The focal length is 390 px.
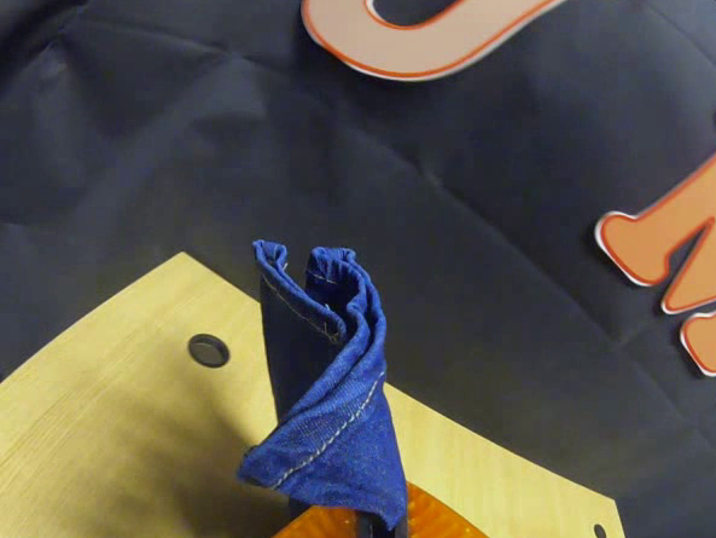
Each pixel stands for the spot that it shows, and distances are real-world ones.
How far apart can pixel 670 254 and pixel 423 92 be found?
36.7 cm

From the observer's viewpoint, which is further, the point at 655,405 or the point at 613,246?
the point at 655,405

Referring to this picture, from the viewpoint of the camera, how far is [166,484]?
0.946 ft

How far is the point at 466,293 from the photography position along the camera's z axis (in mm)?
494

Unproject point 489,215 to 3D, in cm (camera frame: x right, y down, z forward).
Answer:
(15.2, -7.4, 43.1)

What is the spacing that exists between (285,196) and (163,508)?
1.457 ft

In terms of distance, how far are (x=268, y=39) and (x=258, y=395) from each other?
523mm

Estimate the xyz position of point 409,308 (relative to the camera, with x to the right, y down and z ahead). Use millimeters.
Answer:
(73, 63, 538)

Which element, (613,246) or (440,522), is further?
(613,246)

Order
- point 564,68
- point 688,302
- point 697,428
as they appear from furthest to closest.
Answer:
point 697,428
point 688,302
point 564,68

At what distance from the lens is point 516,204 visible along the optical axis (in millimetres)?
414

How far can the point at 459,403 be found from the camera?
2.013 ft

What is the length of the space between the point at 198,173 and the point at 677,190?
2.087ft

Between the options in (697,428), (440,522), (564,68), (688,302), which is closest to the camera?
(440,522)

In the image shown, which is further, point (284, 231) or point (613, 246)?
point (284, 231)

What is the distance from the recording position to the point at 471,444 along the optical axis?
61.7 cm

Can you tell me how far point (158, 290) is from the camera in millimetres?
524

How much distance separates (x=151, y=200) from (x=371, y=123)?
0.375 metres

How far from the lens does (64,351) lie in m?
0.341

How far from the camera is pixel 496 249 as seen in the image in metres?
0.450

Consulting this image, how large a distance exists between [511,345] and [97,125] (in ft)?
2.438

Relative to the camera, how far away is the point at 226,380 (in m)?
0.457

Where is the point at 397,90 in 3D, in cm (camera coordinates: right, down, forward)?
(4.0, -23.0, 39.1)
